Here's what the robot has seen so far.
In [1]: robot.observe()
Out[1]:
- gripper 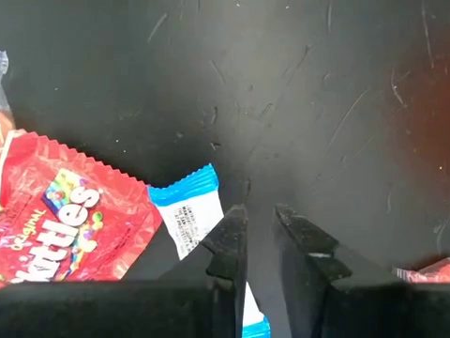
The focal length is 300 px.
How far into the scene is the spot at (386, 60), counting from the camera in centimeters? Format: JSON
{"result_cm": 15.5}
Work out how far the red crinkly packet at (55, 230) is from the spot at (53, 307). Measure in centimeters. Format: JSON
{"result_cm": 10.6}
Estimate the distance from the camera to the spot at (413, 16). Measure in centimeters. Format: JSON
{"result_cm": 15.5}
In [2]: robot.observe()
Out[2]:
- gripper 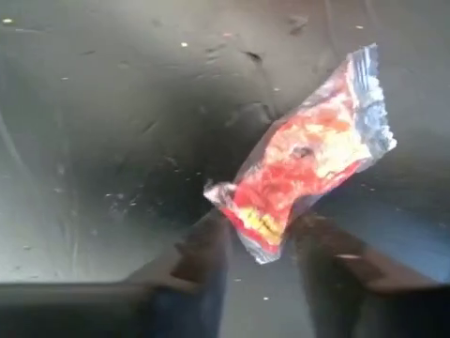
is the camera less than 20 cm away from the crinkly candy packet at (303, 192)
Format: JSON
{"result": true}
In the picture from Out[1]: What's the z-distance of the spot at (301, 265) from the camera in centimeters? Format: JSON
{"result_cm": 7.6}
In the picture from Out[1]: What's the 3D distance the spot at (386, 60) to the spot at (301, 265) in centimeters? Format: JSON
{"result_cm": 13.1}
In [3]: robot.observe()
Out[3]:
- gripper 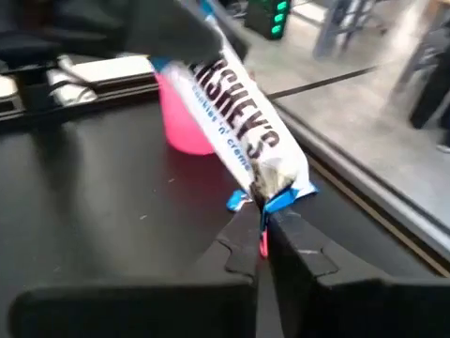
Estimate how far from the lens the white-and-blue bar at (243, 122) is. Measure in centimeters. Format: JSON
{"result_cm": 10.5}
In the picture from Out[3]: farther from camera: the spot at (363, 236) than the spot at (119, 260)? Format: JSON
{"result": true}
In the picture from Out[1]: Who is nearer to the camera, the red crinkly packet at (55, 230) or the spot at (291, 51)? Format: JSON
{"result": "red crinkly packet at (55, 230)"}
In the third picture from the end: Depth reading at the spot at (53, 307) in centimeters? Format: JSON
{"result_cm": 3.5}
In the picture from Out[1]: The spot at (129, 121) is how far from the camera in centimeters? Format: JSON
{"result_cm": 14.6}
